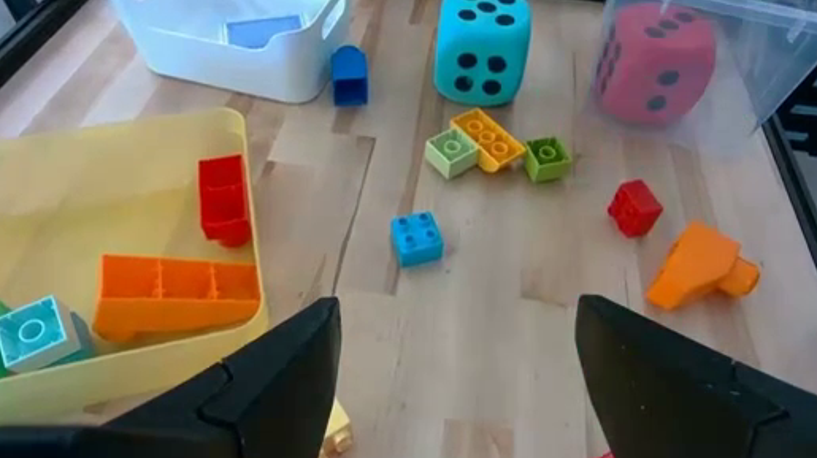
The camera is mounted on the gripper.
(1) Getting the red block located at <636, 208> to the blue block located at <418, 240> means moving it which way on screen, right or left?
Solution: left
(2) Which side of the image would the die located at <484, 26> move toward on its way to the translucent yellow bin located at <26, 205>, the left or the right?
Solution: left
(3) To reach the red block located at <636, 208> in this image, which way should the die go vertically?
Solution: down
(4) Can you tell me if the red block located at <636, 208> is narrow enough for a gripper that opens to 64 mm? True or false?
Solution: true
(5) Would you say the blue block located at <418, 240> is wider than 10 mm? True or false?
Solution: true
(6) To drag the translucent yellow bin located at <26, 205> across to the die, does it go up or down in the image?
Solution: up
